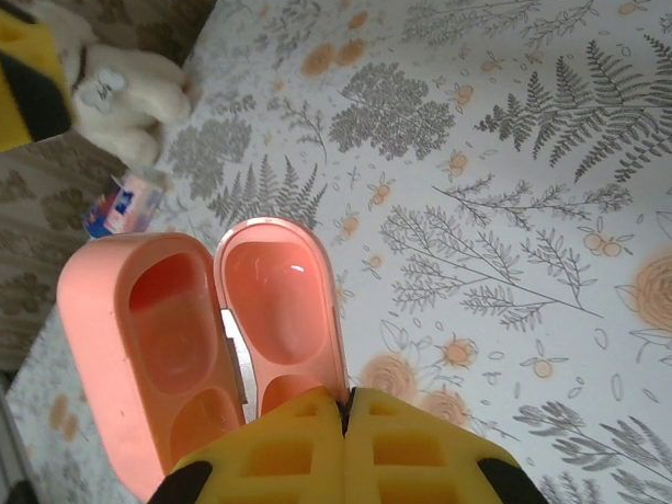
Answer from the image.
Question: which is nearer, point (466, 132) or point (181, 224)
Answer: point (466, 132)

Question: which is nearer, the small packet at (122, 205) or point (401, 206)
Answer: point (401, 206)

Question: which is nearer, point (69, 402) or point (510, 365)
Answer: point (510, 365)

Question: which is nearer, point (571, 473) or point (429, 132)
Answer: point (571, 473)

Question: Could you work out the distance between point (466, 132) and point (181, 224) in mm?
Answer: 324 mm

